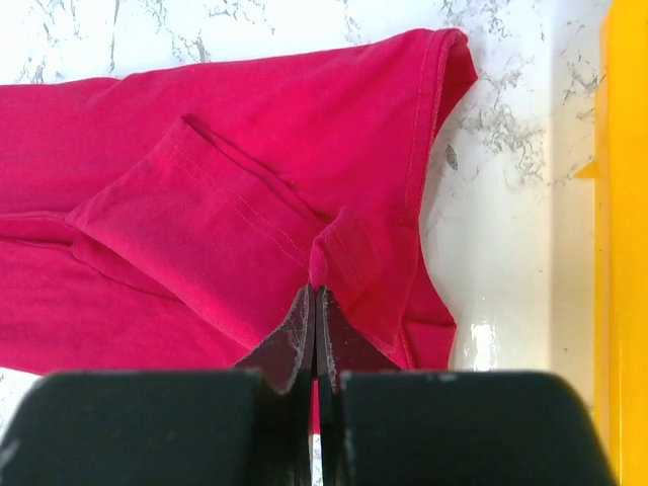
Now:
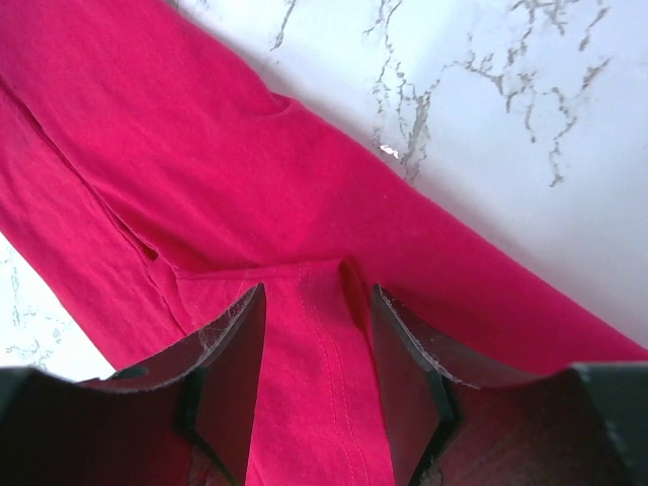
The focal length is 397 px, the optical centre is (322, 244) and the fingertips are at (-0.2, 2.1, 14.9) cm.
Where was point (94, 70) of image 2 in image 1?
out of view
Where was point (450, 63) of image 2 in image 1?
[202, 18]
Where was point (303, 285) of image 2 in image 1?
[164, 144]
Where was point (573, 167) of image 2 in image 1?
[275, 22]
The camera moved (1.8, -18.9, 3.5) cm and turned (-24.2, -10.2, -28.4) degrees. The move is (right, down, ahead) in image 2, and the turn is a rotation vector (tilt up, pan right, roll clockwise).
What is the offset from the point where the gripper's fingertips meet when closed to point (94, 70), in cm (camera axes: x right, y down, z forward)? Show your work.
In image 1: out of view, so can't triangulate
Depth ≈ 22.8 cm
Right of the camera ≈ -13.3 cm
Down from the camera ≈ -10.1 cm
From the fingertips = (right, down, depth) − fingertips = (-13.3, -10.1, 22.8) − (-0.2, 2.1, 14.9) = (-13.1, -12.2, 7.9) cm
If I closed now, would that point be between the fingertips? no
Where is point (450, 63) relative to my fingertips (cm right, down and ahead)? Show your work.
In image 1: (202, 18)
Lens distortion: small
Without the rotation = (202, 18) rotated by (24.2, 10.2, 28.4) degrees = (466, -318)
Parallax in y = -318 − 63 = -381 px
Pixels from centre = -318 − 244 = -562 px
Depth = (focal length × move down − pixels from centre × move ahead) ÷ parallax = (397 × (-18.9) − (-562) × 3.5) ÷ (-381) = (-7503.3 − (-1967)) ÷ (-381) = -5536.3 ÷ (-381) = 14.5 cm
Right of the camera = (x − centre x) × depth ÷ focal length = (450 − 322) × 14.5 ÷ 397 = 4.7 cm
Down from the camera = (y − centre y) × depth ÷ focal length = (63 − 244) × 14.5 ÷ 397 = -6.6 cm
From the fingertips = (right, down, depth) − fingertips = (4.7, -6.6, 14.5) − (-0.2, 2.1, 14.9) = (4.9, -8.7, -0.4) cm
If I closed now, would that point be between the fingertips? no
